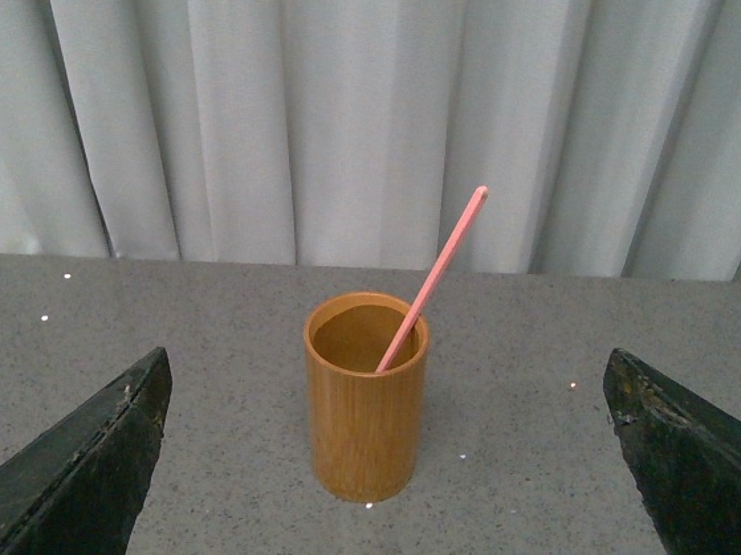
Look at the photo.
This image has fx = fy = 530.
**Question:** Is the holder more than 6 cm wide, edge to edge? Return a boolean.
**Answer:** True

